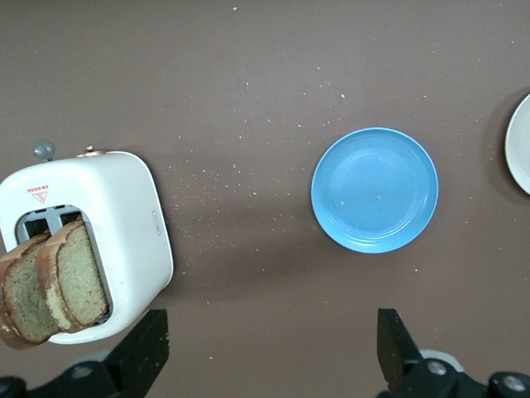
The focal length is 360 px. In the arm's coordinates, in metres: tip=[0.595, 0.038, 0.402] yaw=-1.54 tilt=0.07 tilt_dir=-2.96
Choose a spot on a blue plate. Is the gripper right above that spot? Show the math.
Blue plate: at (376, 178)
Spot straight below the gripper: (287, 181)
Offset right in the image ≈ 0.140 m
Offset up in the image ≈ 0.003 m
Image right, in the arm's axes = (cos(yaw), sin(yaw)) = (cos(-1.54), sin(-1.54)) = (0.031, -1.000)
Image up, in the arm's axes = (-sin(yaw), cos(yaw)) = (1.000, 0.031)
Move = offset right × image right + offset up × image up = 0.140 × (0.031, -1.000) + 0.003 × (1.000, 0.031) = (0.007, -0.140) m
Goal = tip + move = (0.595, 0.038) + (0.007, -0.140) = (0.602, -0.102) m
Distance to move = √(0.007² + (-0.140)²) = 0.140 m
Lined up (within 0.02 m)? 0.140 ≥ 0.02, so no
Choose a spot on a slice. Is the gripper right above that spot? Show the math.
Slice: at (68, 274)
Spot straight below the gripper: (287, 181)
Offset right in the image ≈ -0.224 m
Offset up in the image ≈ -0.058 m
Image right, in the arm's axes = (cos(yaw), sin(yaw)) = (cos(-1.54), sin(-1.54)) = (0.031, -1.000)
Image up, in the arm's axes = (-sin(yaw), cos(yaw)) = (1.000, 0.031)
Move = offset right × image right + offset up × image up = -0.224 × (0.031, -1.000) + (-0.058) × (1.000, 0.031) = (-0.065, 0.222) m
Goal = tip + move = (0.595, 0.038) + (-0.065, 0.222) = (0.530, 0.260) m
Distance to move = √((-0.065)² + 0.222²) = 0.231 m
Lined up (within 0.02 m)? 0.231 ≥ 0.02, so no
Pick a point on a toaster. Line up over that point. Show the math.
Toaster: at (103, 186)
Spot straight below the gripper: (287, 181)
Offset right in the image ≈ -0.214 m
Offset up in the image ≈ 0.022 m
Image right, in the arm's axes = (cos(yaw), sin(yaw)) = (cos(-1.54), sin(-1.54)) = (0.031, -1.000)
Image up, in the arm's axes = (-sin(yaw), cos(yaw)) = (1.000, 0.031)
Move = offset right × image right + offset up × image up = -0.214 × (0.031, -1.000) + 0.022 × (1.000, 0.031) = (0.015, 0.215) m
Goal = tip + move = (0.595, 0.038) + (0.015, 0.215) = (0.610, 0.253) m
Distance to move = √(0.015² + 0.215²) = 0.216 m
Lined up to begin with (within 0.02 m)? 0.216 ≥ 0.02, so no
